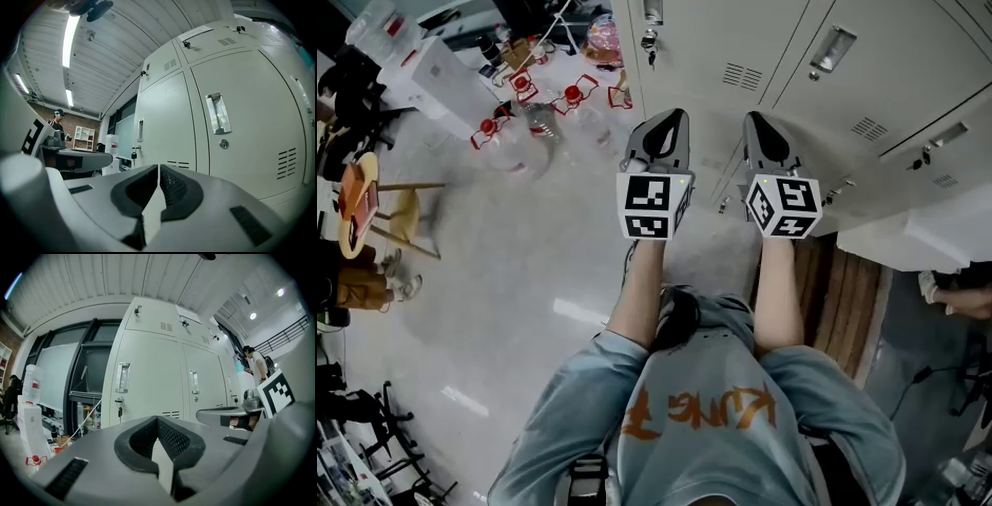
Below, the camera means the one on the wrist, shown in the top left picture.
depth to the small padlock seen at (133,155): 27.6cm
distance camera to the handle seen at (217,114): 15.1cm
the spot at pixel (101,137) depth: 291.7cm
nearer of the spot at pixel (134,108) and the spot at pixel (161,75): the spot at pixel (161,75)
